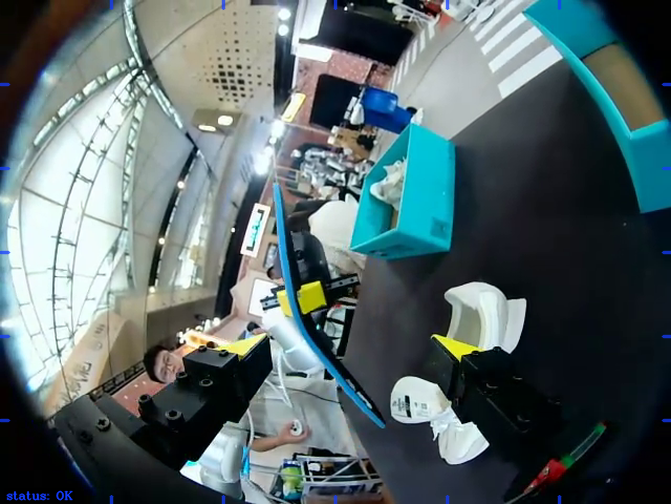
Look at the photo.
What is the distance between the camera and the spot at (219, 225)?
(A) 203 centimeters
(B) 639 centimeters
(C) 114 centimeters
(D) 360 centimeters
B
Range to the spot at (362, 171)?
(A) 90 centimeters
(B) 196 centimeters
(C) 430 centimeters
C
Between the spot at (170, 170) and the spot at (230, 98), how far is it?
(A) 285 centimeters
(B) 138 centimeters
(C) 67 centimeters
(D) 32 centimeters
A
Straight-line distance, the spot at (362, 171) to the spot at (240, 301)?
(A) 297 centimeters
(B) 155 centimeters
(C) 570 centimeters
C
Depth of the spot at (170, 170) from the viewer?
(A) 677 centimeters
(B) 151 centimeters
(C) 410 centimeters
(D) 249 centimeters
C
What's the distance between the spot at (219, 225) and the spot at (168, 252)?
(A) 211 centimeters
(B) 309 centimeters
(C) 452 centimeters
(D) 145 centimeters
A
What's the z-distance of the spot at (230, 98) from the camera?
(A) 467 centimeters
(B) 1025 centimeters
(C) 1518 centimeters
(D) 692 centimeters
A
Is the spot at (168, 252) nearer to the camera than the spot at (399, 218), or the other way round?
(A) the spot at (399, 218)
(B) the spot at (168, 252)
A
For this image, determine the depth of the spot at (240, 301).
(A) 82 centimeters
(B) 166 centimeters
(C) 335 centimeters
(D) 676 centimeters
D
